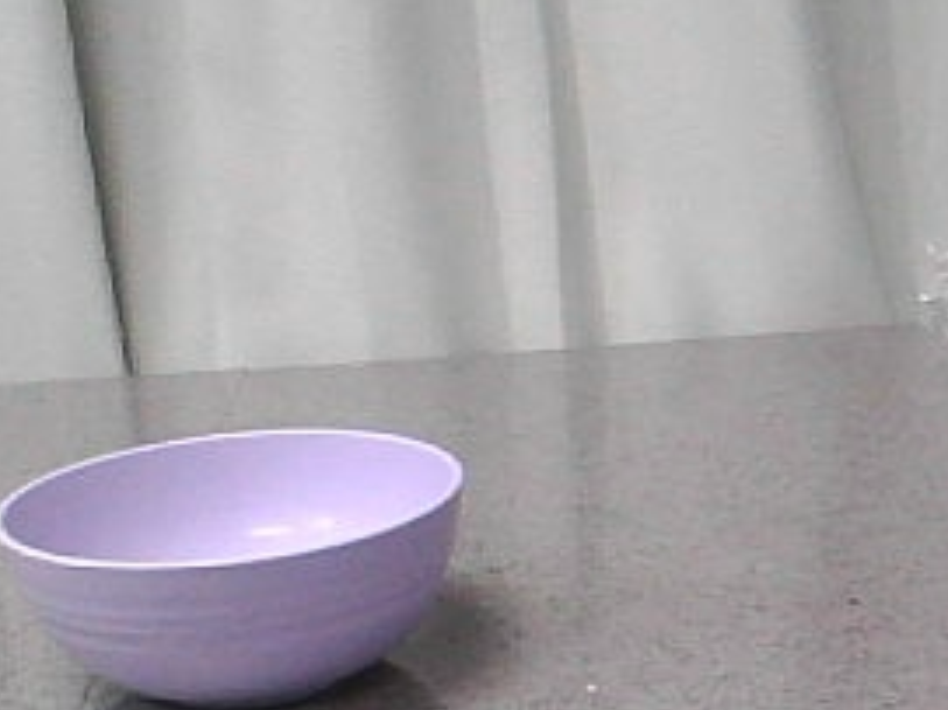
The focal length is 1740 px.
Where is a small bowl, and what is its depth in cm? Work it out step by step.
Location: (250, 568)
Endpoints: (12, 568), (446, 568)
Apparent size = 446 - 12 = 434 px
Actual size ≈ 11.5 cm
Distance = focal length · actual size / apparent size = 1740 · 11.5 / 434 = 46.1 cm
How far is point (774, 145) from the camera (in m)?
0.92
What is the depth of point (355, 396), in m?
0.86
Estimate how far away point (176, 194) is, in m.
0.92
